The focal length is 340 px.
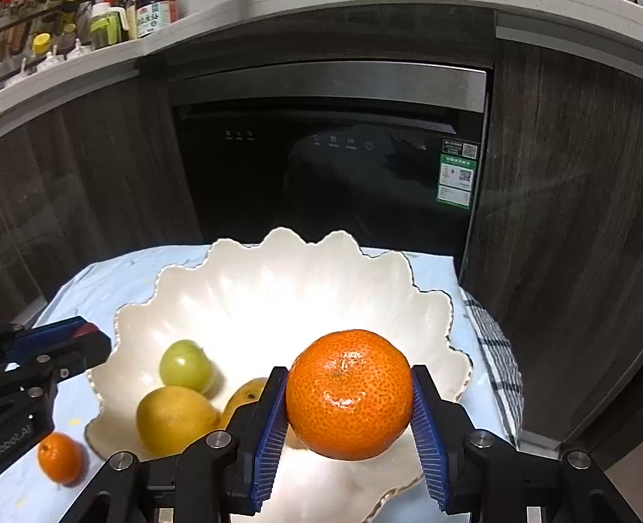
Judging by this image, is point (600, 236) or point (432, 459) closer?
point (432, 459)

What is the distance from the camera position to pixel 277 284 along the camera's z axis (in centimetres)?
33.0

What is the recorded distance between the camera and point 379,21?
1.054 feet

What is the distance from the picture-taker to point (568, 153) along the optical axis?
0.283 meters

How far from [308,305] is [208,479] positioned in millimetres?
263

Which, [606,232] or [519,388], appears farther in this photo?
[606,232]

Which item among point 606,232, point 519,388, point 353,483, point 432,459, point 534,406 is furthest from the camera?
point 534,406

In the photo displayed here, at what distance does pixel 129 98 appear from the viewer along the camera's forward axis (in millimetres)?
552

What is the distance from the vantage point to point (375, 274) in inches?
11.64

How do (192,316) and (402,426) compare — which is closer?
(402,426)

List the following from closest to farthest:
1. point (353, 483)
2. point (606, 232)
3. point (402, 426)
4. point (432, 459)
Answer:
point (432, 459)
point (402, 426)
point (353, 483)
point (606, 232)

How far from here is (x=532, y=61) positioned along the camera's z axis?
0.255 m

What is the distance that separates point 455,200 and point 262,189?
0.332 meters

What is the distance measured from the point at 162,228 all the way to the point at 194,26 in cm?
45.4

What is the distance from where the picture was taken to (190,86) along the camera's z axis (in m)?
0.539

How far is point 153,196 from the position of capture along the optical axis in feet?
2.234

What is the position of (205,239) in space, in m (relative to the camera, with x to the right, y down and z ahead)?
(-0.284, -0.056, 0.797)

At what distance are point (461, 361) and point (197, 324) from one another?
0.235 meters

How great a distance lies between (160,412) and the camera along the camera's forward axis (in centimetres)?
19.2

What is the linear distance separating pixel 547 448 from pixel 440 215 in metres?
0.581

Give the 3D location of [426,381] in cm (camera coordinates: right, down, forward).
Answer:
(3.2, 3.7, 9.8)

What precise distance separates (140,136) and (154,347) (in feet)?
1.725

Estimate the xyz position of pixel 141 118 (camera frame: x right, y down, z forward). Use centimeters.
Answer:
(-37.7, -30.1, 59.4)
